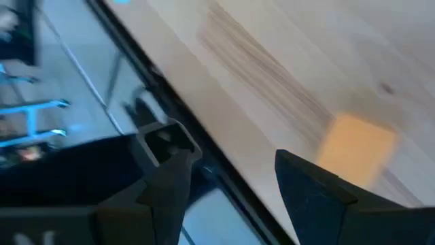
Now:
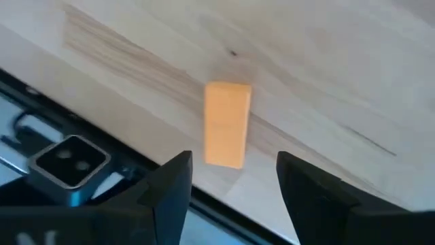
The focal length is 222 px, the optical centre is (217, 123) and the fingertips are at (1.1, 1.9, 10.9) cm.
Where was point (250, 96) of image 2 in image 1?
[390, 146]
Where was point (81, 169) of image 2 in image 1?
[171, 153]
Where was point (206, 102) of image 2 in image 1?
[328, 137]
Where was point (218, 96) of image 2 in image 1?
[347, 135]
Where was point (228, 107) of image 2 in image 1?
[356, 150]
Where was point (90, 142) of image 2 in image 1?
[187, 132]
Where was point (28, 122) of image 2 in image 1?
[145, 96]
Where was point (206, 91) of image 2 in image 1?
[334, 126]
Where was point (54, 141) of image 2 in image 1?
[158, 120]
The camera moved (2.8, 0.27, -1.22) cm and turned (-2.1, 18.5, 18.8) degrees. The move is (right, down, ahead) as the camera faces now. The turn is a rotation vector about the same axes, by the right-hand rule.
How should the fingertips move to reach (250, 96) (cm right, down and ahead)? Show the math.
Match in image 1: (390, 146)
Lens distortion: small
With the camera's turn undone = (390, 146) rotated by (2.1, -18.5, -18.8) degrees = (294, 98)
Shift in x = 294 − 250 = 44 px
Pixels from centre = 294 − 217 = 77 px
Depth = (focal length × move right − pixels from centre × move ahead) / shift = (222 × 2.8 − 77 × (-1.22)) / 44 = (621.6 − (-93.94)) / 44 = 715.54 / 44 = 16.3 cm
Right of the camera = (x − centre x) × depth / focal length = (250 − 217) × 16.3 / 222 = 2.4 cm
Down from the camera = (y − centre y) × depth / focal length = (96 − 123) × 16.3 / 222 = -2.0 cm
From the fingertips = (right, down, depth) − fingertips = (2.4, -2.0, 16.3) − (1.1, 1.9, 10.9) = (1.3, -3.9, 5.4) cm
Would closing now pinch that exact spot? no
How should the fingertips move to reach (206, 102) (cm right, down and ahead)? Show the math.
Match in image 1: (328, 137)
Lens distortion: small
With the camera's turn undone = (328, 137) rotated by (2.1, -18.5, -18.8) degrees = (247, 106)
Shift in x = 247 − 206 = 41 px
Pixels from centre = 247 − 217 = 30 px
Depth = (focal length × move right − pixels from centre × move ahead) / shift = (222 × 2.8 − 30 × (-1.22)) / 41 = (621.6 − (-36.6)) / 41 = 658.2 / 41 = 16.1 cm
Right of the camera = (x − centre x) × depth / focal length = (206 − 217) × 16.1 / 222 = -0.8 cm
Down from the camera = (y − centre y) × depth / focal length = (102 − 123) × 16.1 / 222 = -1.5 cm
From the fingertips = (right, down, depth) − fingertips = (-0.8, -1.5, 16.1) − (1.1, 1.9, 10.9) = (-1.9, -3.4, 5.2) cm
Would closing now pinch that exact spot? no
